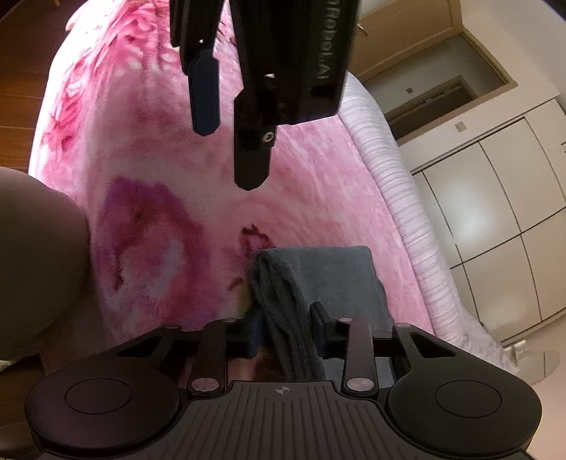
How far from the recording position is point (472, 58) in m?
1.78

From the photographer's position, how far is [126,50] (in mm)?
154

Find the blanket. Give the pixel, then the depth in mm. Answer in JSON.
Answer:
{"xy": [159, 212], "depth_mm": 147}

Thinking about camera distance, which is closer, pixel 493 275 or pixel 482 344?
pixel 482 344

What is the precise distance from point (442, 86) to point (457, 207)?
147.3cm

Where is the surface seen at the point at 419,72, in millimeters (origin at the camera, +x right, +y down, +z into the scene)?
(1492, -1914, 2169)

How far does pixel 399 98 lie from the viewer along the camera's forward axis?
7.766 feet

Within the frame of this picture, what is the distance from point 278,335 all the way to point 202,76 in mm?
166

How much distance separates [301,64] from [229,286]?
0.13m

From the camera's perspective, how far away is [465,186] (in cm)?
167.4

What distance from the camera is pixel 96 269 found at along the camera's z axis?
110mm

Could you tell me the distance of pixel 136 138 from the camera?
147mm

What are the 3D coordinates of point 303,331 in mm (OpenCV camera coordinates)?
(11, 46, 141)

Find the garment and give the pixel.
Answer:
(335,275)

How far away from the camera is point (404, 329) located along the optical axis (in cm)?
8.4

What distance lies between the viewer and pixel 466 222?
1.69 m

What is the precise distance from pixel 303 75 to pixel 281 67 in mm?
11

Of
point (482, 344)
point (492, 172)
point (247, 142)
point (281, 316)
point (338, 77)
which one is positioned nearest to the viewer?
point (338, 77)

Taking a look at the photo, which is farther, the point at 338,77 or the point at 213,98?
the point at 213,98
